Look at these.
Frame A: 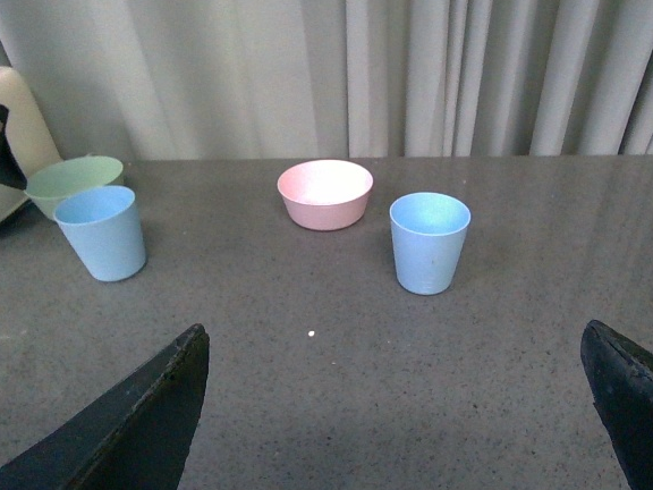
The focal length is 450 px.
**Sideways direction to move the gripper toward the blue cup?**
Right.

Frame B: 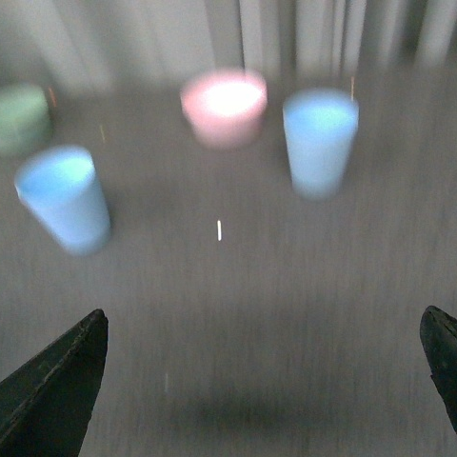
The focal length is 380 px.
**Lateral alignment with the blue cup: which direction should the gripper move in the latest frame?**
Left.

